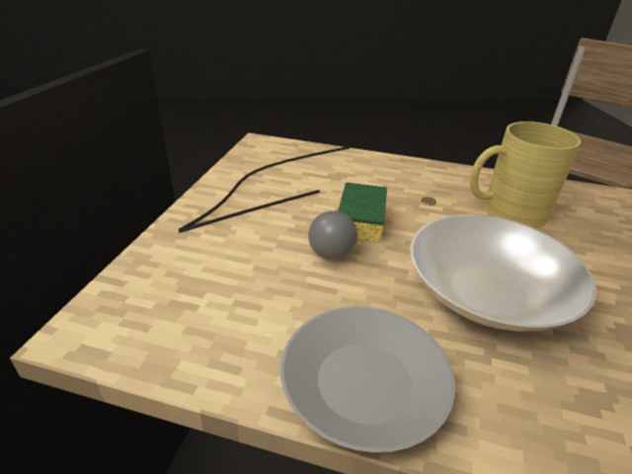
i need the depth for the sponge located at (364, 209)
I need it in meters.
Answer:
0.54 m
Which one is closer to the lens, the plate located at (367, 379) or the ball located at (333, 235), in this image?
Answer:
The plate
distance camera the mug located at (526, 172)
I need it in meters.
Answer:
0.54 m
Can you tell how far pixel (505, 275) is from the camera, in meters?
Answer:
0.50 m
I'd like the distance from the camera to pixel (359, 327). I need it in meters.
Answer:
0.41 m
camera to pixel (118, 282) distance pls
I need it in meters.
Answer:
0.47 m
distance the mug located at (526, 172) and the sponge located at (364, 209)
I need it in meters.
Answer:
0.20 m
